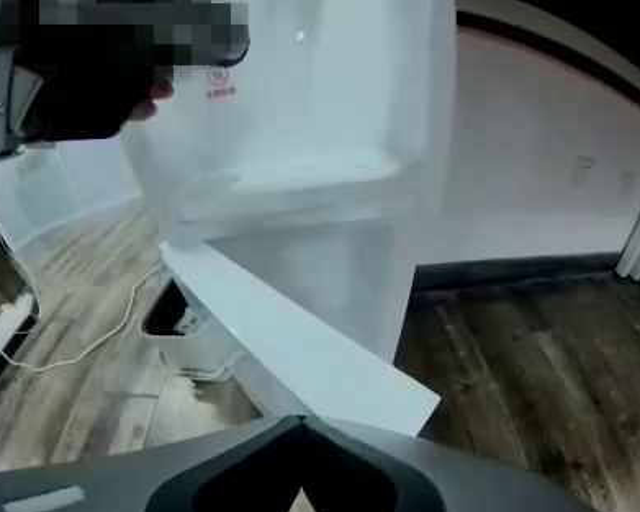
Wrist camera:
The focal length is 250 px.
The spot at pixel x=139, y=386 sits 50.4 cm from the camera.
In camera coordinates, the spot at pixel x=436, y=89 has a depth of 18.0 cm.
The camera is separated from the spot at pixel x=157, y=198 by 21.6 cm.
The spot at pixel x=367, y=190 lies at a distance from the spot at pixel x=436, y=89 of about 10.5 cm.
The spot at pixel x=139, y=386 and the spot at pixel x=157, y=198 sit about 58.6 cm from each other.
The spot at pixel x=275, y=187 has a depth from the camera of 20.9 cm.
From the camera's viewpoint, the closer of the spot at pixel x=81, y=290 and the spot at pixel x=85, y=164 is the spot at pixel x=81, y=290.
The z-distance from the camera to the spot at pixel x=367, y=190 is 21.3 cm.
